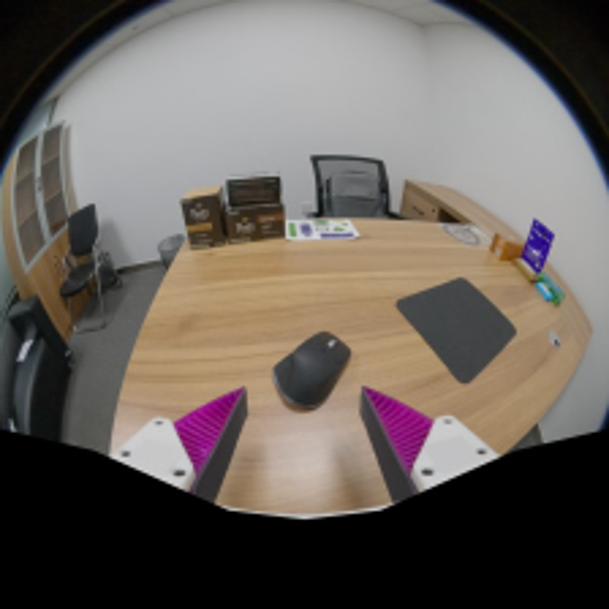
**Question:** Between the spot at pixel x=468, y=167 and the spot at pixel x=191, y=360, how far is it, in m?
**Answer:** 1.926 meters

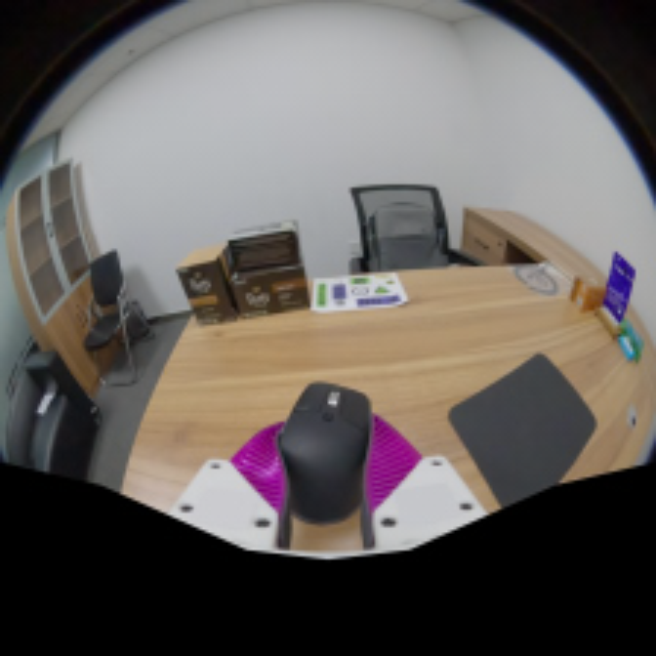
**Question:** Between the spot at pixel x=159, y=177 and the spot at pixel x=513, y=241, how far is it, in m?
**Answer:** 2.136 meters

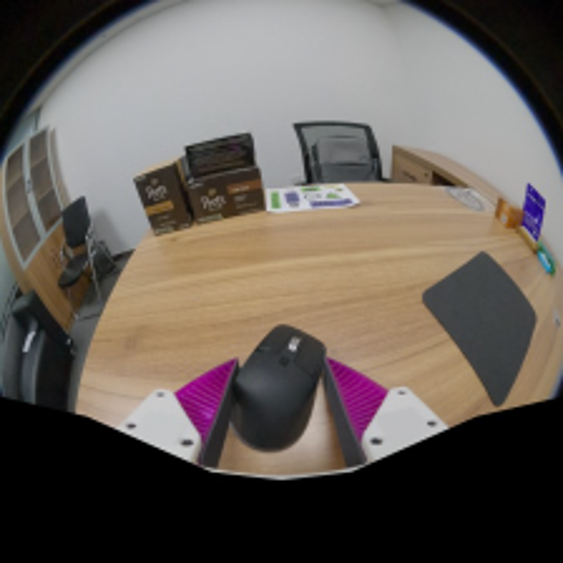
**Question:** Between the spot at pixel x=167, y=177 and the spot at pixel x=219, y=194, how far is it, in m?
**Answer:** 0.115 meters

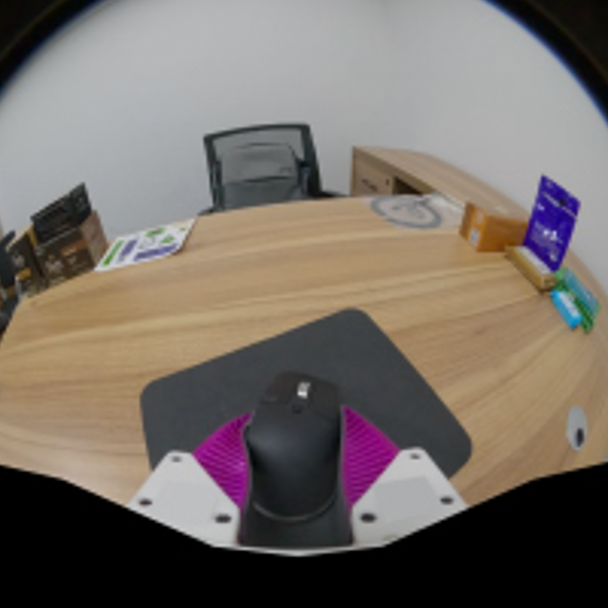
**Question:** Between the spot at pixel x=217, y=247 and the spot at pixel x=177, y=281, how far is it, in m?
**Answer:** 0.094 meters

